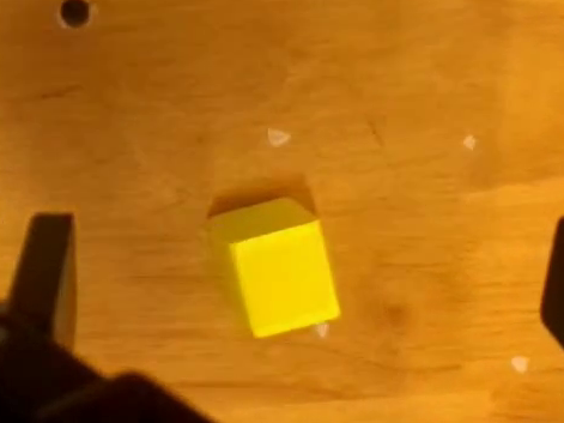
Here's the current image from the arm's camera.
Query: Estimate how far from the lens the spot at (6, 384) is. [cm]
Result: around 10.1 cm
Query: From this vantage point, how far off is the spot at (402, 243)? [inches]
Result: around 12.2 in
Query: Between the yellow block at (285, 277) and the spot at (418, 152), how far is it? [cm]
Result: around 6.3 cm
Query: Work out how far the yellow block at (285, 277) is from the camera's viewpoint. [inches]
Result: around 11.0 in
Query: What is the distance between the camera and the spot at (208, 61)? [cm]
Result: around 28.0 cm
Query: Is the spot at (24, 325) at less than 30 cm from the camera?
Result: yes
